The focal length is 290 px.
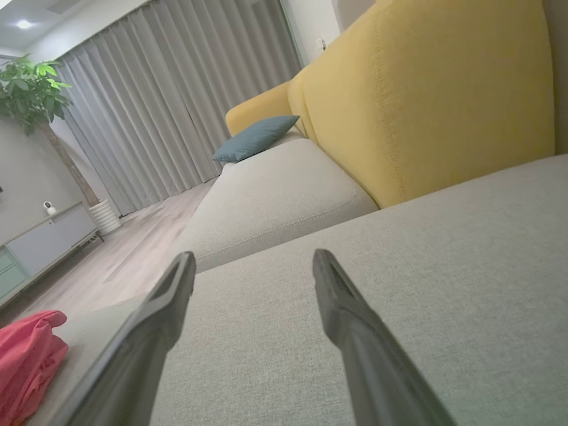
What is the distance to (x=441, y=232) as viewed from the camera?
0.356 metres

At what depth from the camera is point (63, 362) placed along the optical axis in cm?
38.3

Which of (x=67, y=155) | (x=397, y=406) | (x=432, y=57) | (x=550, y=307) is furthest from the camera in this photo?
(x=67, y=155)

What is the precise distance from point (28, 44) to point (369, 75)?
4.463 metres

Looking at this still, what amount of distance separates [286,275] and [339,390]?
177 millimetres

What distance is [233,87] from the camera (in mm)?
3534

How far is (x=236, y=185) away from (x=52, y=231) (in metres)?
2.287

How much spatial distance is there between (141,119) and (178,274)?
4095 mm

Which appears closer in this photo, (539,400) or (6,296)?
(539,400)

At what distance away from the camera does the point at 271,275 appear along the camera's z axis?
1.294 ft

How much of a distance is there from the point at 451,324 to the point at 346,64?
555 mm

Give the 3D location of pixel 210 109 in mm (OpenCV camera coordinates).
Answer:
(-908, -1271, 3596)

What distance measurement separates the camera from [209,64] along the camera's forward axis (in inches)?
135.40

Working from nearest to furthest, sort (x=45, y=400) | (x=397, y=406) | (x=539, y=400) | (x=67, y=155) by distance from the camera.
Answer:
1. (x=397, y=406)
2. (x=539, y=400)
3. (x=45, y=400)
4. (x=67, y=155)

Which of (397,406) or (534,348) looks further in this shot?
(534,348)

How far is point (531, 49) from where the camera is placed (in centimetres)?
51.0

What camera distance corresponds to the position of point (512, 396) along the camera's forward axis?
0.181 metres

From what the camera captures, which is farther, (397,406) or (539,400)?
(539,400)

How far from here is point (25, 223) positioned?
2457mm

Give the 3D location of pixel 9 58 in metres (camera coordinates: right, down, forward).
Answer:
(-3.067, -1.759, 2.960)

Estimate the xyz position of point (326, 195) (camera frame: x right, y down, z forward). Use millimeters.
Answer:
(98, -40, 705)

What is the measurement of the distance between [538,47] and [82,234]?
3.294 metres

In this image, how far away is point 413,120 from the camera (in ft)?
1.781
